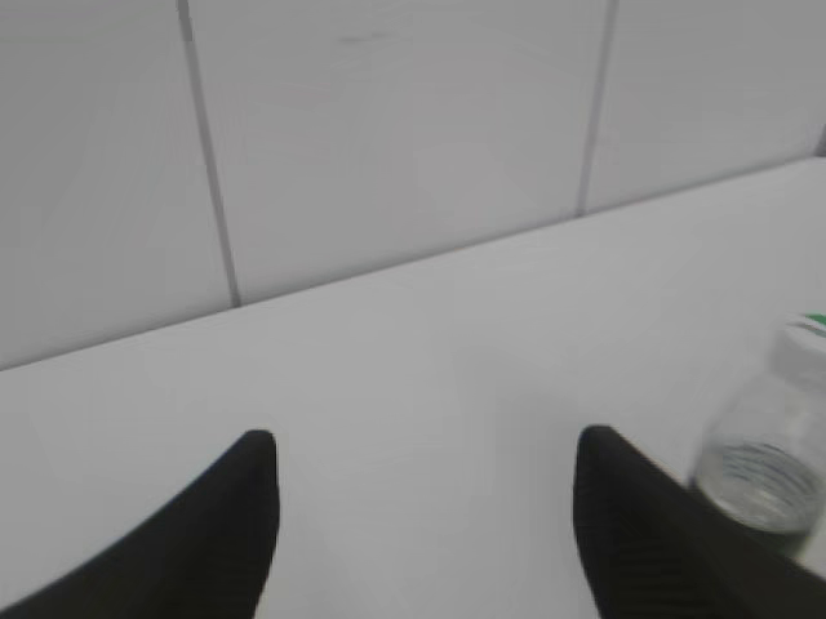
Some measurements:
Q: What lateral correction lines the TCP up with the cestbon bottle at x=765, y=451?
A: 15.6 cm right
